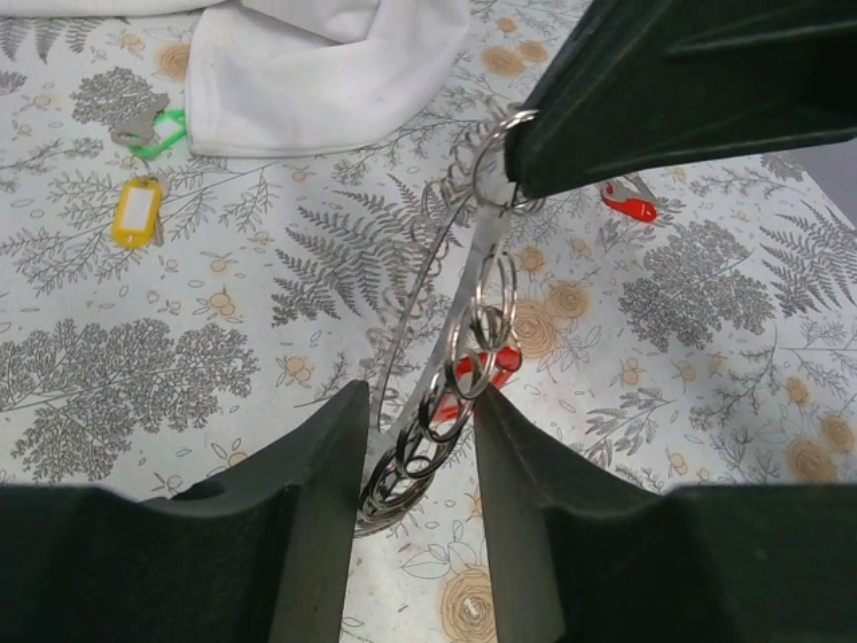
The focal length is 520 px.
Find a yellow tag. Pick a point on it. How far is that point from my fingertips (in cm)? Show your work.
Where the fingertips would meet: at (418, 393), depth: about 14.9 cm
Yellow tag: at (141, 197), depth: about 32.0 cm
Forward = object depth - fingertip depth = 32.0 - 14.9 = 17.1 cm
Right of the fingertips: about -17.6 cm
Down from the fingertips: about -10.0 cm
Straight-line distance = sqrt(forward^2 + right^2 + down^2) = sqrt(17.1^2 + (-17.6)^2 + (-10.0)^2) = 26.5 cm
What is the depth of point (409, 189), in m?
0.38
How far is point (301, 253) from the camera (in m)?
0.33
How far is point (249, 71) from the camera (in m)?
0.36
